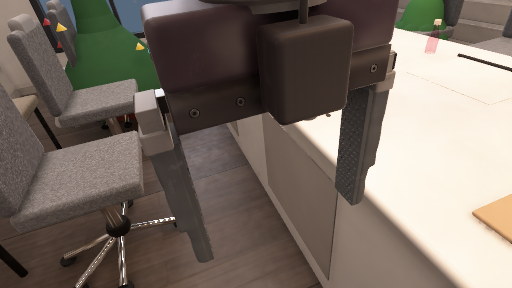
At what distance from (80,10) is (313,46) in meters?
2.586

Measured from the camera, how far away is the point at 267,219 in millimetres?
1503

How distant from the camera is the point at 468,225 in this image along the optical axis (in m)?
0.520

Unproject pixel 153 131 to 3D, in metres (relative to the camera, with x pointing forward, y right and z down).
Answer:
(0.127, -0.047, -0.006)

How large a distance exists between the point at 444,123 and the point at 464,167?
0.652ft

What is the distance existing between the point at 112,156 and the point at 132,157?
0.324ft

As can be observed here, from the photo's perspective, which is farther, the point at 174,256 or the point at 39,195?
the point at 174,256

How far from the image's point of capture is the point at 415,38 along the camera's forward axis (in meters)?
1.453

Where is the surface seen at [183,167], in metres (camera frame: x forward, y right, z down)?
(0.143, -0.037, 0.012)

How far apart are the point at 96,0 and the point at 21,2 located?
1.661 meters

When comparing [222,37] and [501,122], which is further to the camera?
[501,122]

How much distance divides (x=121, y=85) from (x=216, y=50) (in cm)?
205.6

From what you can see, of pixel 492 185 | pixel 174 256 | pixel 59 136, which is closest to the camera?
pixel 492 185

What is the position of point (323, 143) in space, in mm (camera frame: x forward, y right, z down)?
(774, 188, -1)

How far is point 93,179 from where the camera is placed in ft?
3.583

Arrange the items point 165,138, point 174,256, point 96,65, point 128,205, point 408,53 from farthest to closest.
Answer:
point 96,65
point 128,205
point 174,256
point 408,53
point 165,138

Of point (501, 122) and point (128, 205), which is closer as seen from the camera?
point (501, 122)

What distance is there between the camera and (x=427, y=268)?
546 millimetres

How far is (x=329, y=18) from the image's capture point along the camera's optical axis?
0.105 metres

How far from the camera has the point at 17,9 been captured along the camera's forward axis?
301.6 cm

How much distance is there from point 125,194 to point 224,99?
3.532 ft

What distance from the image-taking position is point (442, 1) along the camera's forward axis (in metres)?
2.255

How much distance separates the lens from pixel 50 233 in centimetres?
156.5
